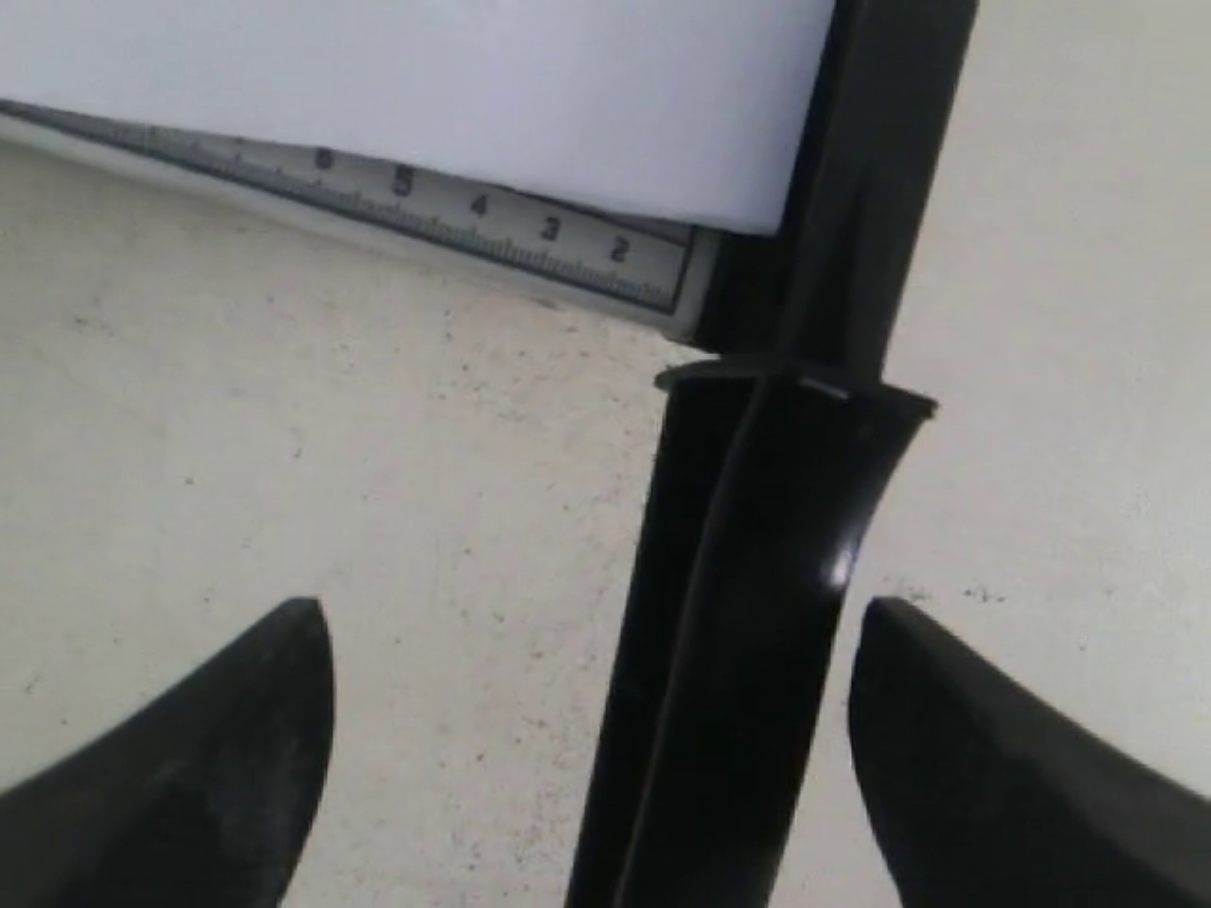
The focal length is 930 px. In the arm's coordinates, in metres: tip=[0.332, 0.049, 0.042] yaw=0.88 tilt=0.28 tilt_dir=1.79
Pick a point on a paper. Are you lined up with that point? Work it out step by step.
Paper: at (657, 108)
Spot straight below the gripper: (543, 546)
Offset right in the picture ≈ 0.009 m
Offset up in the picture ≈ 0.071 m
Picture right, in the arm's axes = (cos(yaw), sin(yaw)) = (cos(0.88), sin(0.88)) = (0.637, 0.771)
Picture up, in the arm's axes = (-sin(yaw), cos(yaw)) = (-0.771, 0.637)
Move = offset right * picture right + offset up * picture up = 0.009 * (0.637, 0.771) + 0.071 * (-0.771, 0.637) = (-0.049, 0.052) m
Target = tip + move = (0.332, 0.049) + (-0.049, 0.052) = (0.283, 0.101) m
Length of the move = sqrt((-0.049)^2 + 0.052^2) = 0.071 m
Lined up (within 0.02 m)? 0.071 >= 0.02, so no
